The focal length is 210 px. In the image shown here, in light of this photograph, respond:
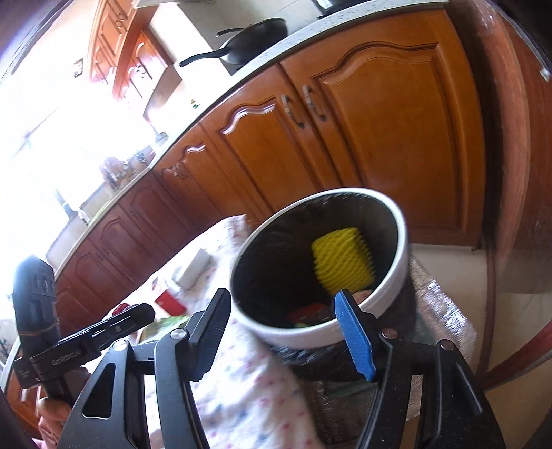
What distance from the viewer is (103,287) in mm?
1142

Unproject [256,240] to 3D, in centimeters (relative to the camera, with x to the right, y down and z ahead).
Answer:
(-3.2, 0.4, 29.0)

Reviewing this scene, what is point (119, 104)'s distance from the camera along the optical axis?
1350 millimetres

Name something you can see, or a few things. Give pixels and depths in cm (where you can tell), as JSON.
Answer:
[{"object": "bin", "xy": [311, 333], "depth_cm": 14.7}, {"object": "net", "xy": [342, 263]}]

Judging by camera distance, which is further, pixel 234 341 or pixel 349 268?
pixel 349 268

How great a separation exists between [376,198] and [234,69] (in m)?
1.04

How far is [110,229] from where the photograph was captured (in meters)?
1.19

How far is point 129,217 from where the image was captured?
4.224 feet

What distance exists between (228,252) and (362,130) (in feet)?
1.46

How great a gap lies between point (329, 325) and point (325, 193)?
7.60 inches

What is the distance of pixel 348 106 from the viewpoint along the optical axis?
44.5cm

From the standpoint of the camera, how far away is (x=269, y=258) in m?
0.30

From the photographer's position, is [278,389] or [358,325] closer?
[358,325]

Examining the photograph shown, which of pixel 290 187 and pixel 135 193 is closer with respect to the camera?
pixel 290 187

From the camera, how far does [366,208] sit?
0.25m

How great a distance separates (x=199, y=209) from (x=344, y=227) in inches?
50.54

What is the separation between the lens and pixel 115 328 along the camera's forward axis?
10.8 centimetres

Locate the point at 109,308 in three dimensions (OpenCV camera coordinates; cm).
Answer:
(-129.5, 53.9, 116.0)
